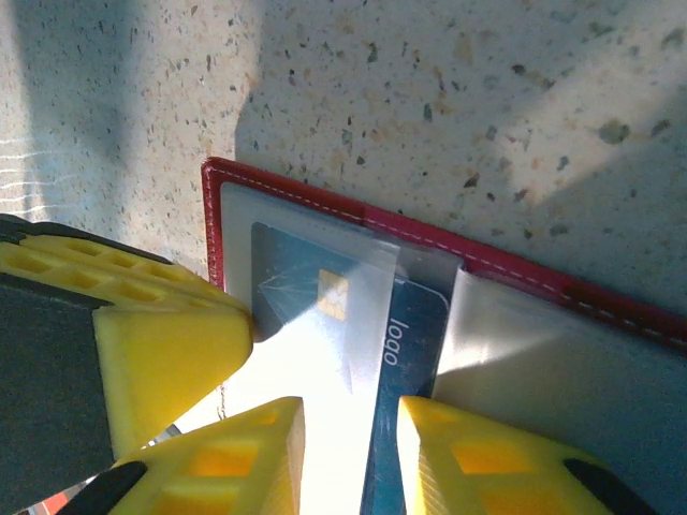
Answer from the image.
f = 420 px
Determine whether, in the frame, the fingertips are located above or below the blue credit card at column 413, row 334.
below
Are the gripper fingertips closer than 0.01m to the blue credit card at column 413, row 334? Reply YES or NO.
NO
